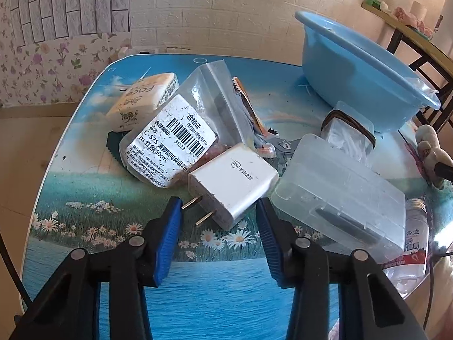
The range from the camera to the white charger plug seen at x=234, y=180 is 11.6 cm.
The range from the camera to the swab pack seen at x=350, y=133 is 15.9 cm.
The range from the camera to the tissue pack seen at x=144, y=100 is 14.2 cm.
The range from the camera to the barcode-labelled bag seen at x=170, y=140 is 11.4 cm.
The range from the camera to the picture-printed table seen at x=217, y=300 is 9.1 cm.
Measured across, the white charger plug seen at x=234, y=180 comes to 4.7 cm.
